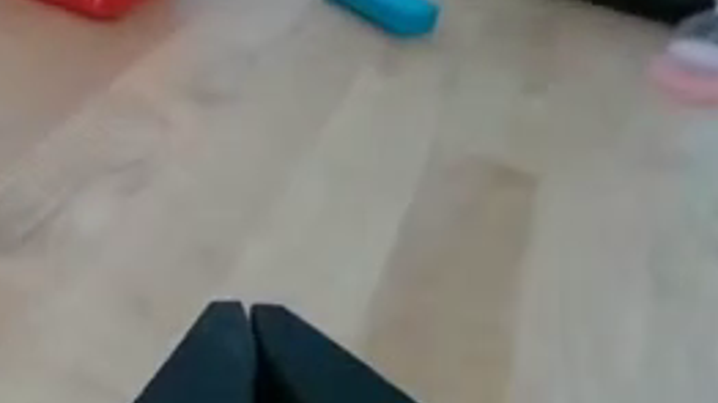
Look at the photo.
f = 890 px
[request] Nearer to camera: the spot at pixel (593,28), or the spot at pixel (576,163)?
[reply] The spot at pixel (576,163)
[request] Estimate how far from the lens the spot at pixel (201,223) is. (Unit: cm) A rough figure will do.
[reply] 32 cm
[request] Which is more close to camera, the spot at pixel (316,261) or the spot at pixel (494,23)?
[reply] The spot at pixel (316,261)
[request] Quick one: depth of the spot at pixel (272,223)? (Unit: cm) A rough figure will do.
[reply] 33 cm
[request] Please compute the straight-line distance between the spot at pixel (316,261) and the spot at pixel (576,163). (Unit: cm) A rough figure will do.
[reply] 17 cm
